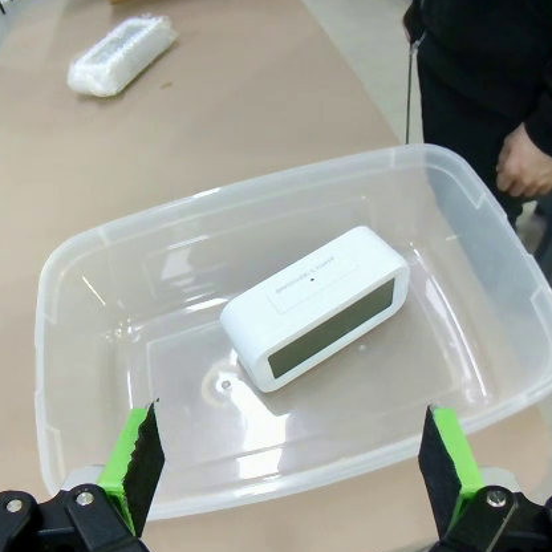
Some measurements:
<question>Between the bare clock @ (319, 308) and the loose wrapped clock @ (120, 55), which is at greater depth?
a) the bare clock b) the loose wrapped clock</question>
<answer>b</answer>
<question>How far does the bare clock @ (319, 308) extend at its longest?
a) 6.5 cm b) 13.3 cm</question>
<answer>b</answer>
